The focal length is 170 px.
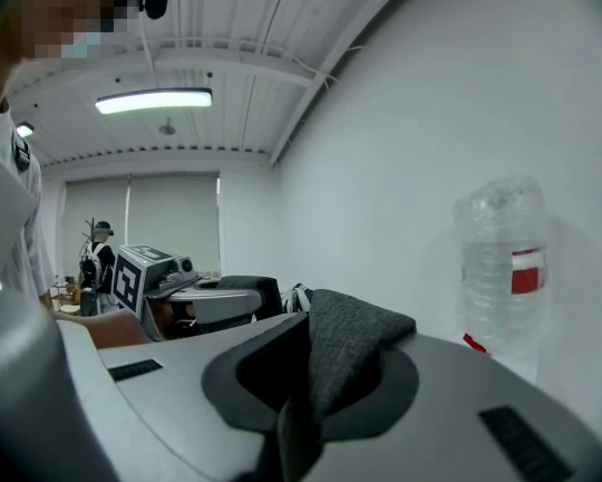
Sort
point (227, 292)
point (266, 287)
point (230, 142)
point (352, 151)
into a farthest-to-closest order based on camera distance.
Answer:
point (230, 142), point (352, 151), point (266, 287), point (227, 292)

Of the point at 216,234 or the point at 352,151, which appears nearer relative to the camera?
the point at 352,151

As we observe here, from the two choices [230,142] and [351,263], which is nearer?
[351,263]

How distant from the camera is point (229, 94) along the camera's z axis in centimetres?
142.0

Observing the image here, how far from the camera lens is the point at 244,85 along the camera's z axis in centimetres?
133.1

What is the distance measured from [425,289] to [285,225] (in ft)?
6.845

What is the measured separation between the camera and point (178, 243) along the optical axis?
247.7 centimetres

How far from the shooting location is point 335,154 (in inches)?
50.05

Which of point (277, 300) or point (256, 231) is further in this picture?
point (256, 231)

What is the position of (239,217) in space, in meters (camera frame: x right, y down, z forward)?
(-1.028, -0.387, 2.697)

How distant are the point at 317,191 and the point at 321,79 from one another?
1078 millimetres

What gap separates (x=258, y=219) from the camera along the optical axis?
2.777 m

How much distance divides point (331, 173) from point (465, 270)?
1.219 meters

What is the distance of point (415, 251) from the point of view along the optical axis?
0.711 m

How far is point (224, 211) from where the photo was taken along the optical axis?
2.636m

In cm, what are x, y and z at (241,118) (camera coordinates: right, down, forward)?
(-83.1, -161.2, 187.4)

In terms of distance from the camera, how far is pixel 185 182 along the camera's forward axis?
2.519m

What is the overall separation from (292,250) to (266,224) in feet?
2.575

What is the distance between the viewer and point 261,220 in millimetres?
2789

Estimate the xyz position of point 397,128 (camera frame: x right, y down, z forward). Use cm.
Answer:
(51.9, -60.9, 71.1)

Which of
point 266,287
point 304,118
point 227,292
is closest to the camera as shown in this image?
point 227,292

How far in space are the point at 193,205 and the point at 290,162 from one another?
5.834 ft

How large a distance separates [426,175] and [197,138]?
2.960 metres
